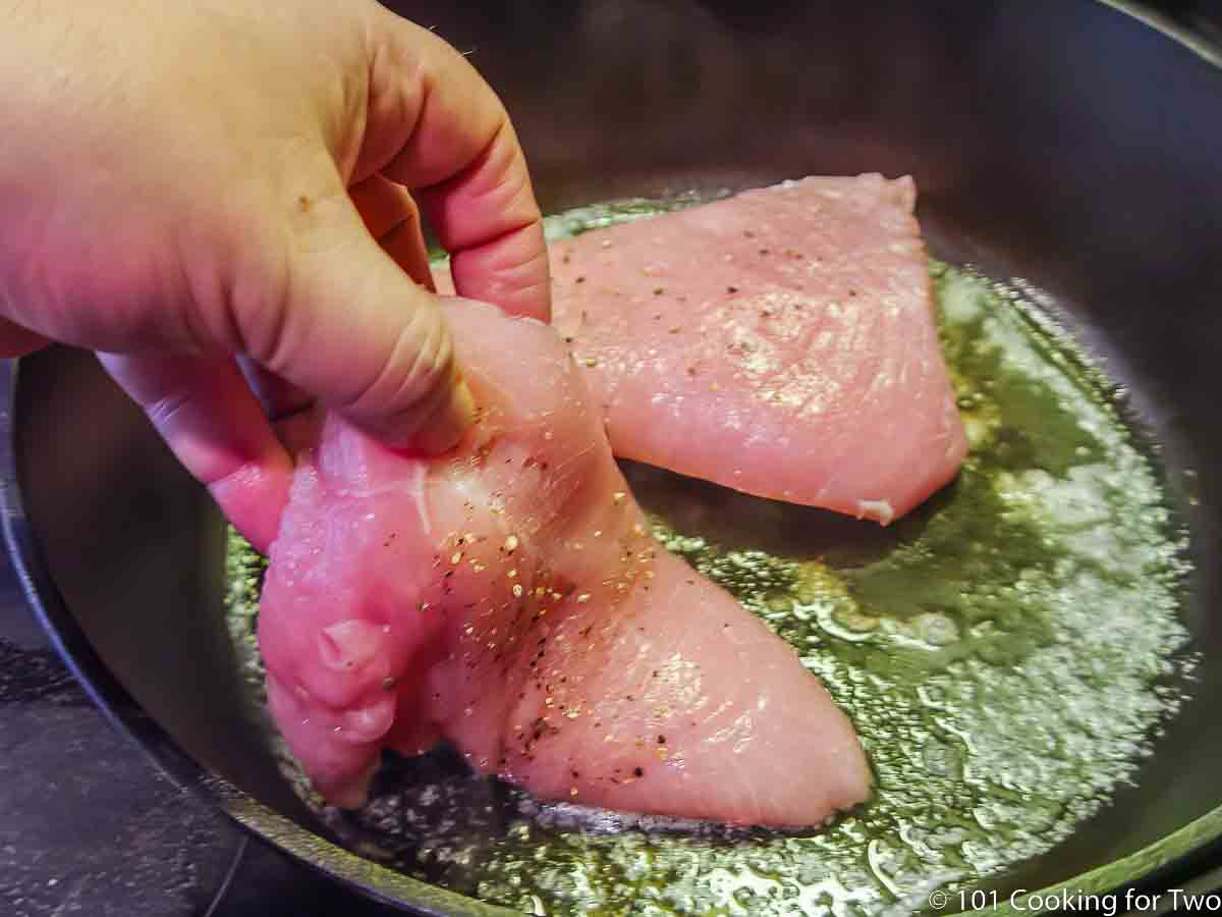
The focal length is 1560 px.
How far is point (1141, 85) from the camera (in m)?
0.433
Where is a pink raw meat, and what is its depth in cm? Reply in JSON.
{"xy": [533, 618], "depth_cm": 34.3}
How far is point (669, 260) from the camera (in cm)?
42.7
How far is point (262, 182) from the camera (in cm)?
26.2
